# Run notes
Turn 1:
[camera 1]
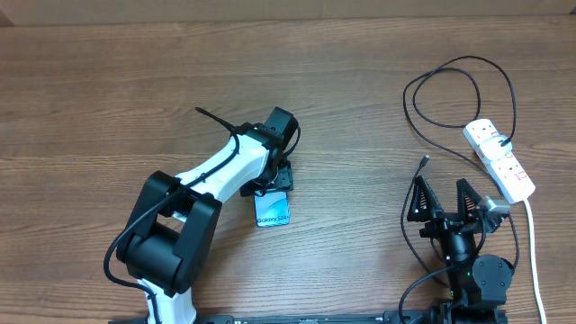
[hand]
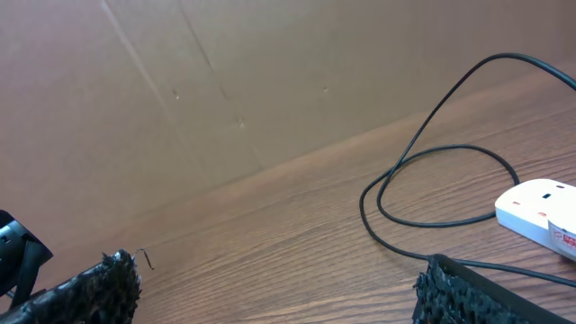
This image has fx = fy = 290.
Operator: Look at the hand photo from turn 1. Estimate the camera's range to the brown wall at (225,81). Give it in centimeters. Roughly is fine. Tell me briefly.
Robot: I'd say 60 cm.
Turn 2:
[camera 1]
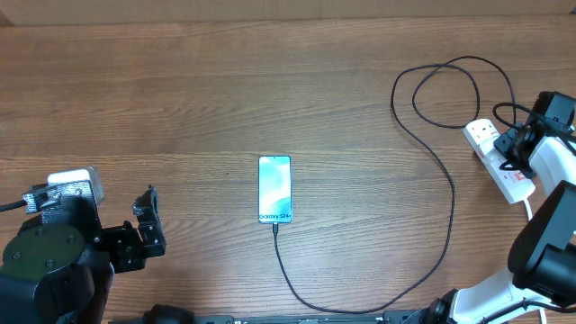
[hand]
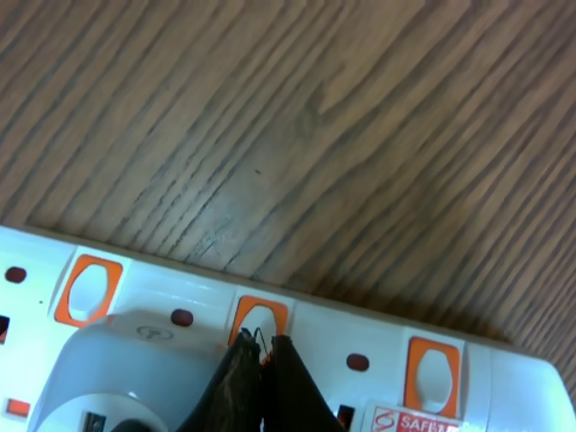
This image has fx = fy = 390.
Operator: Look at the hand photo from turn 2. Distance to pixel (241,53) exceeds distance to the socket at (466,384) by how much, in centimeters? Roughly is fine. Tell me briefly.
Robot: The gap is 3 cm.
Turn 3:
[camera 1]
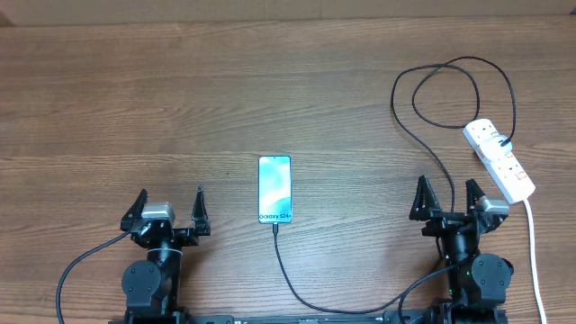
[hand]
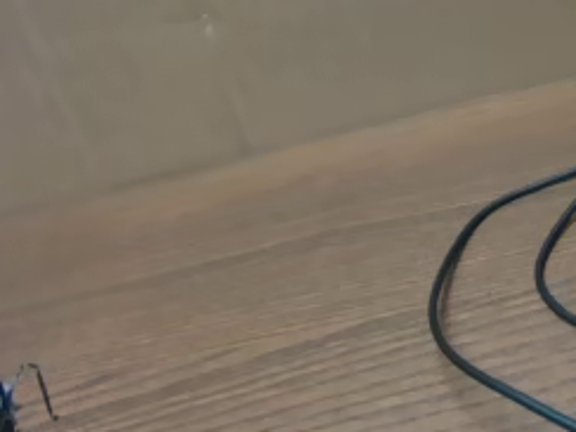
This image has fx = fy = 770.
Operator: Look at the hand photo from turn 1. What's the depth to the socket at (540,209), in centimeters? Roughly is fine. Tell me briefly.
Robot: 26 cm or so.
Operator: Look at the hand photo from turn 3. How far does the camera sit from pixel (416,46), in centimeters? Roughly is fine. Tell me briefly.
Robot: Somewhere near 60 cm.
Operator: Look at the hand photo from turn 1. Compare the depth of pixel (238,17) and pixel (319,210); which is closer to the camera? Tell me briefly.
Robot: Pixel (319,210), by the look of it.
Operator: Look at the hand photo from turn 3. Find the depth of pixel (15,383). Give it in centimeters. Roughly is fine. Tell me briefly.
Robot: It's 49 cm away.
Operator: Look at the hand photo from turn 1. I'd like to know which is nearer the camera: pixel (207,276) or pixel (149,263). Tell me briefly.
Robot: Closer: pixel (207,276)
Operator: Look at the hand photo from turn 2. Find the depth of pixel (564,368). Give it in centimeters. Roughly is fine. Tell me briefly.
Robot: Its depth is about 14 cm.
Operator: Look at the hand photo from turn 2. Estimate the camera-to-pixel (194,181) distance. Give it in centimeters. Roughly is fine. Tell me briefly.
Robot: Close to 14 cm.
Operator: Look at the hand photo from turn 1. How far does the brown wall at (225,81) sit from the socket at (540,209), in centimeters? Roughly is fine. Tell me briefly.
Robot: It comes to 53 cm.
